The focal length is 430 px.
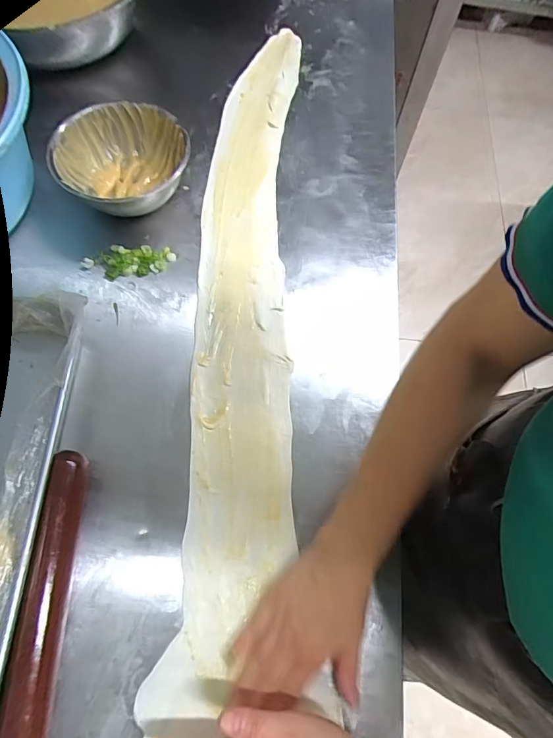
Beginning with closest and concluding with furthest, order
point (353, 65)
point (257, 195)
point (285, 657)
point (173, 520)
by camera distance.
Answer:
point (285, 657), point (173, 520), point (257, 195), point (353, 65)

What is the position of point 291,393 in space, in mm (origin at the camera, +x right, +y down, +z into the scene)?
(17, 28, 492)

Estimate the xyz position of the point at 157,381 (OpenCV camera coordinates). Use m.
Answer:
(-0.136, 0.014, 0.494)

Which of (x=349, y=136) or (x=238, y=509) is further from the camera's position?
(x=349, y=136)

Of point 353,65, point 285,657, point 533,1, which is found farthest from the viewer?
point 533,1

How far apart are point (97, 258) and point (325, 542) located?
0.44 meters

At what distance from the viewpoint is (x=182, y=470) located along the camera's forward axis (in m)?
0.46

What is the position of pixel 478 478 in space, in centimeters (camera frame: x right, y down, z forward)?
(17.3, 9.4, 37.1)

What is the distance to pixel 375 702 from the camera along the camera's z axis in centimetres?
38.6

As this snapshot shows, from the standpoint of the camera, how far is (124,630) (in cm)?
39.7

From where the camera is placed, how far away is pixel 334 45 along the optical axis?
0.76 m

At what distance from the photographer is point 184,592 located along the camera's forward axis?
0.41 m

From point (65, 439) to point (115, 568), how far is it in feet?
0.47

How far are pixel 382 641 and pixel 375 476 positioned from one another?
0.574 ft

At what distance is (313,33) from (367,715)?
3.304ft

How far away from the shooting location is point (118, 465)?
1.502 ft

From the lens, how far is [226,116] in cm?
67.0

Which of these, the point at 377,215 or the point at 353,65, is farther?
the point at 353,65

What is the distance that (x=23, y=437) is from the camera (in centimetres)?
43.8

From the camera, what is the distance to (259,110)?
682 millimetres

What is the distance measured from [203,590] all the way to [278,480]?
12.5cm

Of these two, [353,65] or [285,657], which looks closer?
[285,657]

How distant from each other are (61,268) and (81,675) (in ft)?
1.46
